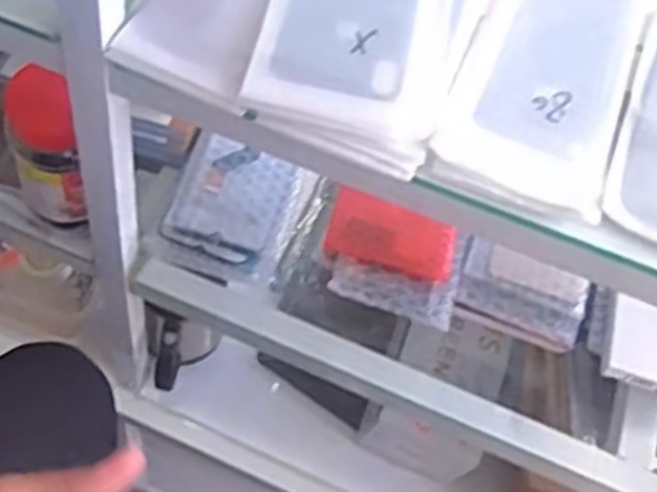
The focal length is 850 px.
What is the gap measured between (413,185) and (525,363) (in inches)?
17.75

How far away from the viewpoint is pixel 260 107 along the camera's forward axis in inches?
16.02

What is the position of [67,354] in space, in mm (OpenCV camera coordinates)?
(-216, 89, 693)

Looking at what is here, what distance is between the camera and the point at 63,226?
24.71 inches

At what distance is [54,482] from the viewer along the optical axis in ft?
1.268

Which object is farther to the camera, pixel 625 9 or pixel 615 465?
pixel 615 465

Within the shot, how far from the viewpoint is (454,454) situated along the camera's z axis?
2.507 ft

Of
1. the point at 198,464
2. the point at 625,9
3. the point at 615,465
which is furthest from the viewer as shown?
the point at 198,464

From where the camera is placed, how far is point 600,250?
0.419 m

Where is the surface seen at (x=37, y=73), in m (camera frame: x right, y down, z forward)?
(-0.195, -0.116, 0.545)

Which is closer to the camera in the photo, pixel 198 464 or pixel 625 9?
pixel 625 9

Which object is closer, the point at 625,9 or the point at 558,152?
the point at 558,152

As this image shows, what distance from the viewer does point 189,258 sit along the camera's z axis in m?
0.640

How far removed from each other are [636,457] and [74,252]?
438 millimetres

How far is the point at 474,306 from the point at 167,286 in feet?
0.763

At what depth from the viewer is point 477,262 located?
64.4cm

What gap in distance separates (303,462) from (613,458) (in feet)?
1.050

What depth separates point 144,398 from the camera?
2.758 feet

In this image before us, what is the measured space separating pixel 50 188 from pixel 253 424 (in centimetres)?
37.3

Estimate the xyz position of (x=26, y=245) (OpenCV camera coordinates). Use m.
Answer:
(-0.247, -0.001, 0.673)

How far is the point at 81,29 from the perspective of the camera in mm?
413

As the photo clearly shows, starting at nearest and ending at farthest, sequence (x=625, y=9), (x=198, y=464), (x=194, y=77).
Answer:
1. (x=194, y=77)
2. (x=625, y=9)
3. (x=198, y=464)

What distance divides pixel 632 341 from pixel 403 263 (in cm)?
16.4
